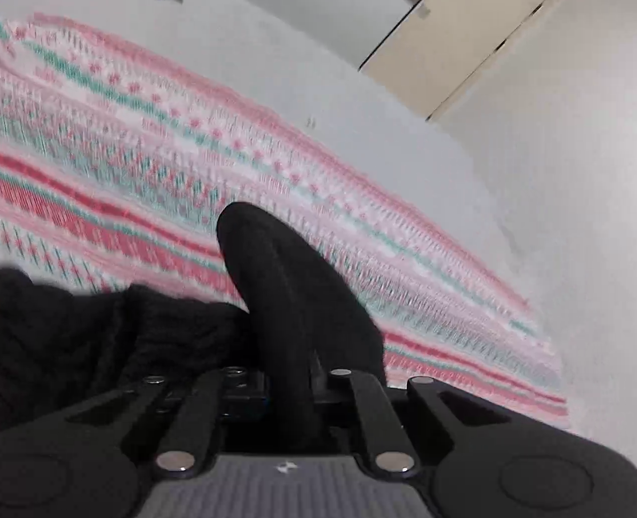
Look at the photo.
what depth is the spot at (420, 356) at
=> 1.3 feet
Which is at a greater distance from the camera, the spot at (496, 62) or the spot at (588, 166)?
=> The spot at (496, 62)
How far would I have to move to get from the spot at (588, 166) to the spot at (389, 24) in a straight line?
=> 4.3 feet
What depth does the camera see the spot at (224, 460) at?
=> 0.2 feet
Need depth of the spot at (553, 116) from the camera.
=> 5.8 feet
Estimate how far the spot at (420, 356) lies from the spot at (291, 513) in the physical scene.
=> 1.2 feet
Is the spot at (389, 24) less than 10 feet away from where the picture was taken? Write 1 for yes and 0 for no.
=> 1
